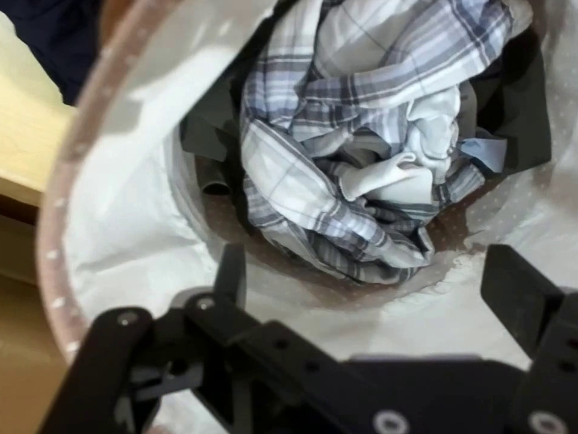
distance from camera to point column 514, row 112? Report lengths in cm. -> 41.3 cm
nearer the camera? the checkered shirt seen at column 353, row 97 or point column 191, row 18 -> point column 191, row 18
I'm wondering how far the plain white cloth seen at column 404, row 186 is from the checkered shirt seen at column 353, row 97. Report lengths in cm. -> 9.2 cm
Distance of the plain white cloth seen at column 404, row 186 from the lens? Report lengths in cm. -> 38.4 cm
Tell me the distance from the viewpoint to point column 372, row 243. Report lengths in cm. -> 39.9 cm
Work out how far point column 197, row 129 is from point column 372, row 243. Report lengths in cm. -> 19.0 cm
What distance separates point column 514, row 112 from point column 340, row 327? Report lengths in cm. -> 26.1 cm
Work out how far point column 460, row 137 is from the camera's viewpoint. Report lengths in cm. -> 38.4 cm
